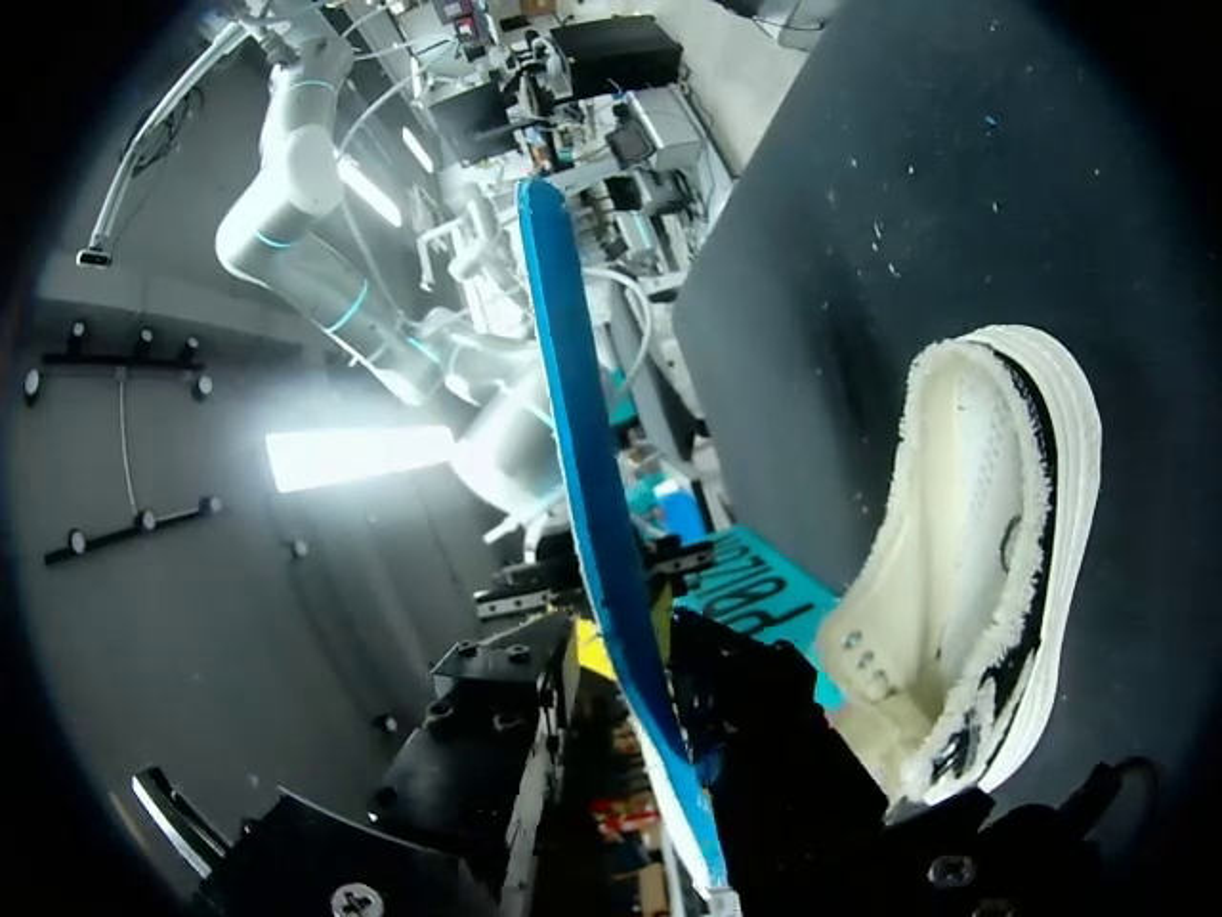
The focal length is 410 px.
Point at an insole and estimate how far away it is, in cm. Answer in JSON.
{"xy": [575, 384], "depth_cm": 8.7}
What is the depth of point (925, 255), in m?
0.121
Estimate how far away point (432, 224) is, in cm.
403.6
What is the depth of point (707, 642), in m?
0.089
